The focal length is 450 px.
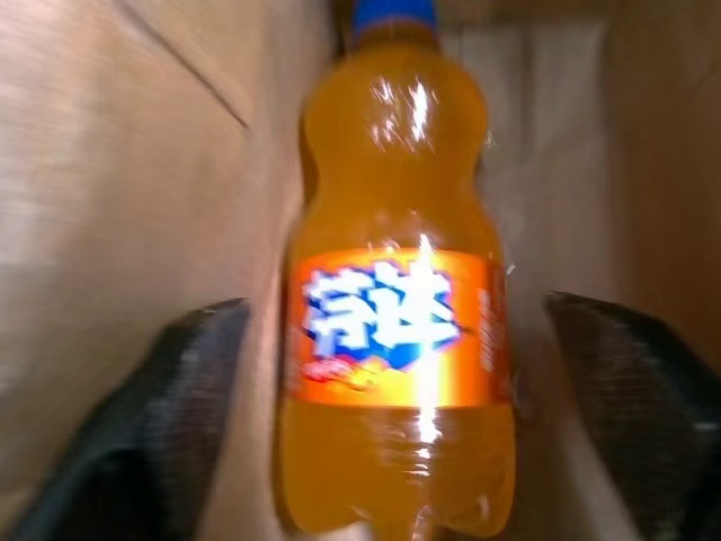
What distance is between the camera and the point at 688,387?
2.55 inches

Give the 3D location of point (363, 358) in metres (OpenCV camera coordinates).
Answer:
(0.002, 0.022, 0.112)

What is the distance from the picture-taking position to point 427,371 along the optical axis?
0.363 ft

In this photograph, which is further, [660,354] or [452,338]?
[452,338]

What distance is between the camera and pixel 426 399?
4.32 inches

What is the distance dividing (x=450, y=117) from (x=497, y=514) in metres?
0.110

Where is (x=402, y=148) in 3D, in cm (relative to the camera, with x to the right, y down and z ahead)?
(1.3, -3.5, 12.6)

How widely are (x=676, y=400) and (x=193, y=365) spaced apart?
0.074 meters

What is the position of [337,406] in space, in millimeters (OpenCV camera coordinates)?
(-5, 34, 112)

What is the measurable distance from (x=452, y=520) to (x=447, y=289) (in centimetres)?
5.6

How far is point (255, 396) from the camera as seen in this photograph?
11.8 centimetres

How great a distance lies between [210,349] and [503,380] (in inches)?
3.15

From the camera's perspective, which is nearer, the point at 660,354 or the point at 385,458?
the point at 660,354

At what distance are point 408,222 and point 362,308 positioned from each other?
2.6cm

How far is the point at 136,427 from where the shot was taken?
0.060 metres

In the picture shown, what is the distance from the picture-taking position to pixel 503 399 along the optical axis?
0.390ft

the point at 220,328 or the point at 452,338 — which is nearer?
the point at 220,328

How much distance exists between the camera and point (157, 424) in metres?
0.063

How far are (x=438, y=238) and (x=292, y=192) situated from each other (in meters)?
0.048

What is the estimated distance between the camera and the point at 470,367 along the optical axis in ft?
0.373

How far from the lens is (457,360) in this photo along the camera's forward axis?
11.3cm
